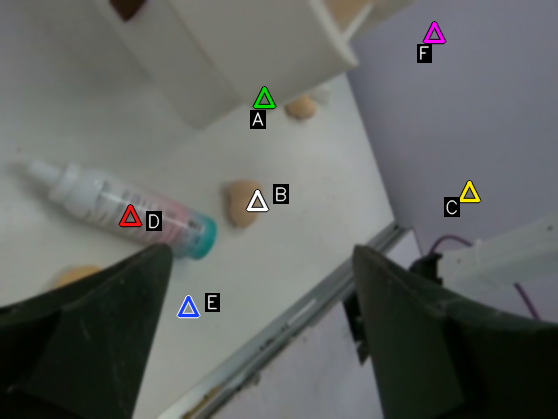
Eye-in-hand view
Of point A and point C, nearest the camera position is point A.
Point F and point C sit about 13.5 inches from each other.
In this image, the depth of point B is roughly 15.8 inches.
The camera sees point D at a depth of 10.7 inches.
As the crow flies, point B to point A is 7.4 inches.
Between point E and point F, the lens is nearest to point E.
